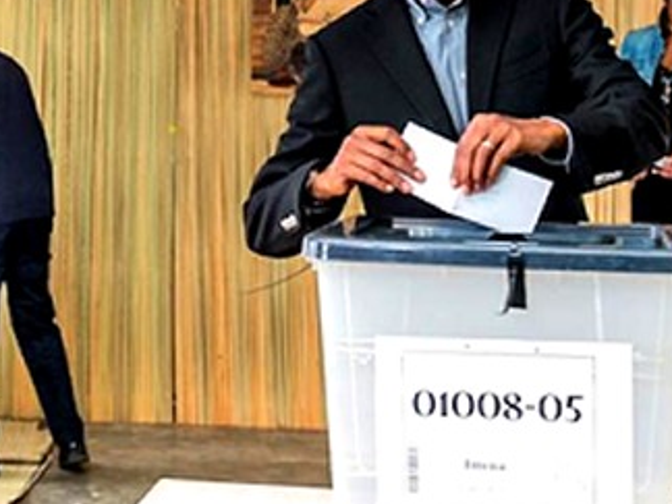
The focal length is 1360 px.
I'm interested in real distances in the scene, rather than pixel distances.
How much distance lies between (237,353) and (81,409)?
0.58m

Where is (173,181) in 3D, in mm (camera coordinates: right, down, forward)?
(-554, -240, 4639)

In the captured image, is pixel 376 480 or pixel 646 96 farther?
pixel 646 96

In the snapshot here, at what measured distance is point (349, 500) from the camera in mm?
1014

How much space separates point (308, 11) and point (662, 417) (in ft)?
12.2

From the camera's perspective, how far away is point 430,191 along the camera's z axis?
42.2 inches

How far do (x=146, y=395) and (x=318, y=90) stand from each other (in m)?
3.32

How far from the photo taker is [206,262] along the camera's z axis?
465 cm

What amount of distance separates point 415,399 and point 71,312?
12.7 ft

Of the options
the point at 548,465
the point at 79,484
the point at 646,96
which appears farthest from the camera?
the point at 79,484

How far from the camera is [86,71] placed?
182 inches

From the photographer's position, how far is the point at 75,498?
385 cm

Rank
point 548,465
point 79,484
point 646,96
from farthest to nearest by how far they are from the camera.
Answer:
point 79,484, point 646,96, point 548,465

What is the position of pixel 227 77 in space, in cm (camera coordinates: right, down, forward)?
(-37, -59, 459)

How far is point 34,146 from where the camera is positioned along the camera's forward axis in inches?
160

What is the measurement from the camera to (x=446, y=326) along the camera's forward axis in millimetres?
956

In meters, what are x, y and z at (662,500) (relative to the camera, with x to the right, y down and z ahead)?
(0.23, 0.17, 0.96)

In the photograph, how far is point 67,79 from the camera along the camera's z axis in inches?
182

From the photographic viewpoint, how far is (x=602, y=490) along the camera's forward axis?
0.95 meters

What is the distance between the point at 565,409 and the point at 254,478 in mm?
3251

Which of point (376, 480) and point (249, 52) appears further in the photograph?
point (249, 52)

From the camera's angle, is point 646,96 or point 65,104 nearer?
point 646,96

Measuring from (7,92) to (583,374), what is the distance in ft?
10.9
